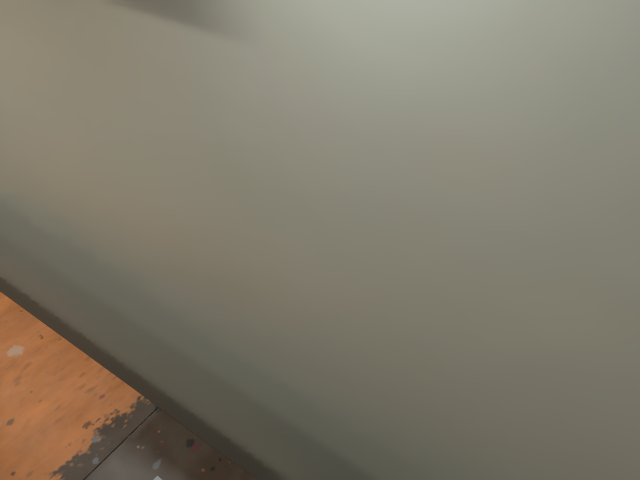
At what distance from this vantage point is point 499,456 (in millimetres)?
483

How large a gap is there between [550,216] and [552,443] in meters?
0.227

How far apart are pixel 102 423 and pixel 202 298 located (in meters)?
0.183

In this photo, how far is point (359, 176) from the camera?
1.303ft

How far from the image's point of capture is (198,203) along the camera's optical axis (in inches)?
21.27

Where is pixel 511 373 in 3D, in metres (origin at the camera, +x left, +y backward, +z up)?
(-0.161, -0.418, -0.112)

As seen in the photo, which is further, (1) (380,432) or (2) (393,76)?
(1) (380,432)

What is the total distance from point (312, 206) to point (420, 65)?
16.5cm

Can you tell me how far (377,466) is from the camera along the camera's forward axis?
62.5 cm

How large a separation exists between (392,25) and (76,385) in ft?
1.704

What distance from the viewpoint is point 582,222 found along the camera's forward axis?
1.039 ft

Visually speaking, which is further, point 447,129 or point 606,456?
point 606,456

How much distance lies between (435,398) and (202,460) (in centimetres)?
25.0

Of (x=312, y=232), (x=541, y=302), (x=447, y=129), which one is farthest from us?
(x=312, y=232)

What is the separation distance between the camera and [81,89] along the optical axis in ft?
1.804

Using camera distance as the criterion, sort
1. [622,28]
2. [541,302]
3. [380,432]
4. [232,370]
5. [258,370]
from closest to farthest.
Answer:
[622,28] < [541,302] < [380,432] < [258,370] < [232,370]

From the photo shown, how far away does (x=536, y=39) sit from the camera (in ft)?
0.908

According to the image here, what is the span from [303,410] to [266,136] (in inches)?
15.24

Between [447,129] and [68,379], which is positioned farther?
[68,379]

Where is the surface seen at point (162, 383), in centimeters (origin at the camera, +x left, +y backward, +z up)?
(28.4, -89.7, -25.9)

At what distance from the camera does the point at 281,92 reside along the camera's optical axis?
39.6 centimetres

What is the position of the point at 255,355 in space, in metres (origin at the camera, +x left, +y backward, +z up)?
(0.084, -0.649, -0.151)

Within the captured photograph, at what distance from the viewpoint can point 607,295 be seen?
1.094 ft
